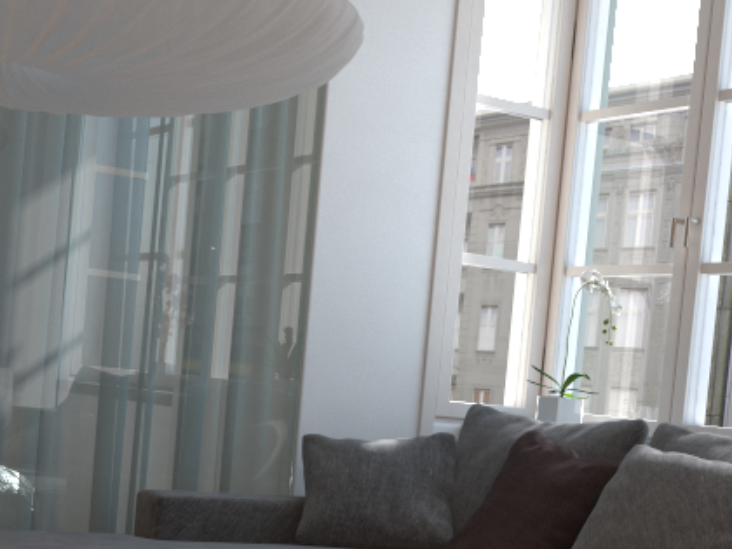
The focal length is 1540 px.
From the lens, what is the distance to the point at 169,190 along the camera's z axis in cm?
472

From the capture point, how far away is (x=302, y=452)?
464 centimetres

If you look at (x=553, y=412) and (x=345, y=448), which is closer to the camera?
(x=345, y=448)

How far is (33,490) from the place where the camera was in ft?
14.7

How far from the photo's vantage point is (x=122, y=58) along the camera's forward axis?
2972mm

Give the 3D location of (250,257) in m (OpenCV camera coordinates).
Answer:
(-0.35, -0.05, 4.85)

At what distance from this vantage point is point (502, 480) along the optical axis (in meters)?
4.18

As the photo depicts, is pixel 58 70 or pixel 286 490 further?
pixel 286 490

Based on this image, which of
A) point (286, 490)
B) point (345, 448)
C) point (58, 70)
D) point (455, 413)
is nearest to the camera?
point (58, 70)

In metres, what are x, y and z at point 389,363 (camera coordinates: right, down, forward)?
(0.08, 0.29, 5.10)

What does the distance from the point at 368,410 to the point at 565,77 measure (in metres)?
1.38

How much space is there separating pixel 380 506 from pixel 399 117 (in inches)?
54.5

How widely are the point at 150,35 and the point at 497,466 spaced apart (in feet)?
6.38

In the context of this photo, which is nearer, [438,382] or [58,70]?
[58,70]

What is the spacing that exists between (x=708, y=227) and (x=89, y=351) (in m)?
18.9

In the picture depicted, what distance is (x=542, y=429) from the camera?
4418 mm

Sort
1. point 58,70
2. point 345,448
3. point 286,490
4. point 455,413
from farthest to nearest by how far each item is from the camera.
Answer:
1. point 455,413
2. point 286,490
3. point 345,448
4. point 58,70

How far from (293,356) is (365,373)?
27 cm

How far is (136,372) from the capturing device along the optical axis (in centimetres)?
465

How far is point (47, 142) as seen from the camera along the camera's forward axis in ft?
14.9

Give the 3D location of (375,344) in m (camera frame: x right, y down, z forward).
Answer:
(0.03, 0.23, 5.07)

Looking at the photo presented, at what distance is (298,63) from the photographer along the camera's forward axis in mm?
3160

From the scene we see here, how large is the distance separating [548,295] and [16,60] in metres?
2.76
